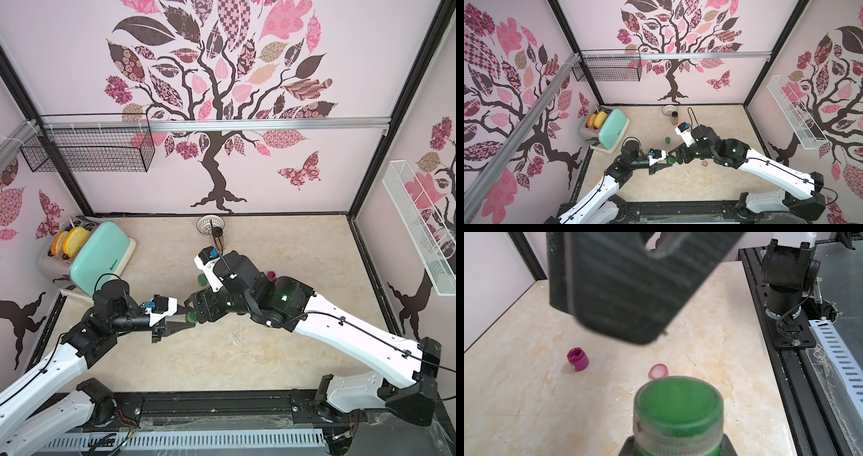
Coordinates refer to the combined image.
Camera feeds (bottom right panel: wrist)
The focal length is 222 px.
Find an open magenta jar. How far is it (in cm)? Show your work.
Pixel: (577, 359)
Opposite edges: (571, 349), (584, 369)
Apparent size = sqrt((584 - 571)^2 + (369 - 349)^2) = 24 px
Actual size ≈ 4.6 cm
Distance from the camera = focal length * actual size / apparent size = 222 * 4.6 / 24 = 42.5 cm
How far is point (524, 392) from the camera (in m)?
0.424
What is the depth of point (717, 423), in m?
0.074
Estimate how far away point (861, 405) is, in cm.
31.5
